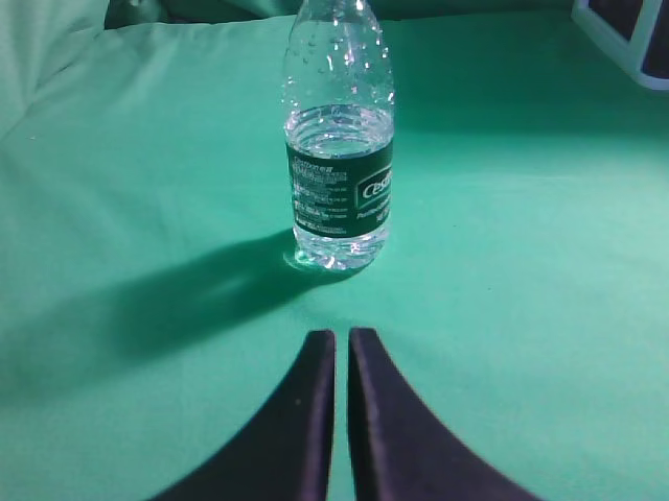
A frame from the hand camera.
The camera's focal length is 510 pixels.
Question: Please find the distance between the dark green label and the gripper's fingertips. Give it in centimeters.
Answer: about 16.7 centimetres

